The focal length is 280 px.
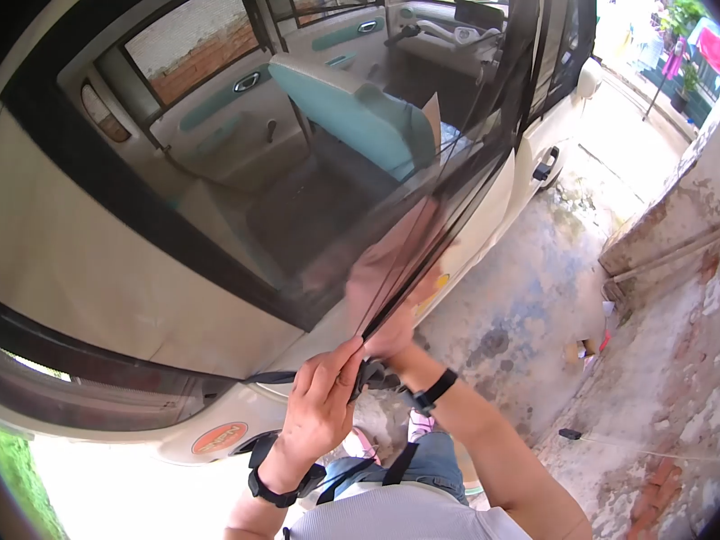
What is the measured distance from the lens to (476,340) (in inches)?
47.72

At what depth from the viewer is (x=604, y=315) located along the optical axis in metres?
1.07

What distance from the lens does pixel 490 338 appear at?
47.12 inches

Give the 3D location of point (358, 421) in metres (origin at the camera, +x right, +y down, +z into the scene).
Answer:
(-0.011, 0.711, 1.173)

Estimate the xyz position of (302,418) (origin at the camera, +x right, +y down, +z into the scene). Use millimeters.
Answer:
(-61, 155, 257)

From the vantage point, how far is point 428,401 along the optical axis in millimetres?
367

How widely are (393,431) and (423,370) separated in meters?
0.94

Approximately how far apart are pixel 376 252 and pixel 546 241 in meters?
1.40

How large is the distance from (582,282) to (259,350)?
5.198 ft

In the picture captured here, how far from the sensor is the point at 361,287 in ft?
1.23

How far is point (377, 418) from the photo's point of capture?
1153mm

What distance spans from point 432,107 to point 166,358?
0.93 m

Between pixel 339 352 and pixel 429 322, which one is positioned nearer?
pixel 339 352

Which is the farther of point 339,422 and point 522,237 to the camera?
point 522,237

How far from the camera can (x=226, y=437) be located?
1.281 feet

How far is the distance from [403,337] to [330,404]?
6.81 inches

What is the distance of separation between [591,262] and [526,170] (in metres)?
1.14

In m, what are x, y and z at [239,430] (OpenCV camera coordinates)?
(-0.216, 0.284, 0.401)

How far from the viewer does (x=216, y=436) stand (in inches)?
14.63

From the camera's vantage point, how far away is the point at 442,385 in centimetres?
36.4
